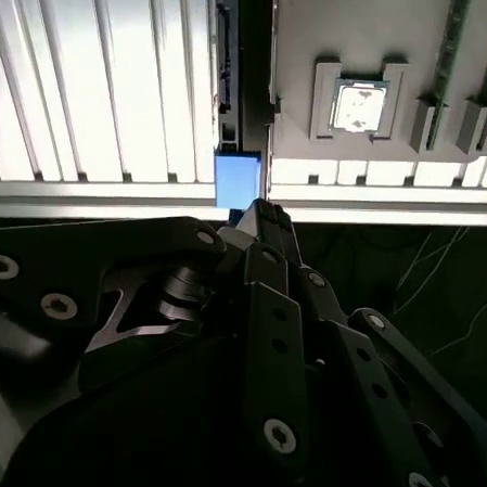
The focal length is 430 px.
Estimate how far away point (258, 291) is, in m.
0.099
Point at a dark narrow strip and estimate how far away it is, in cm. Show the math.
Location: (254, 88)
Endpoints: (238, 83), (269, 83)
Span in pixels = 269 - 238 = 31 px
True span ≈ 1.2 cm
Distance from the camera = focal length · true span / span in pixels = 430 · 1.2 / 31 = 16.6 cm
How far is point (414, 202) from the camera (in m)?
0.374
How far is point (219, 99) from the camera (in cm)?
18.1
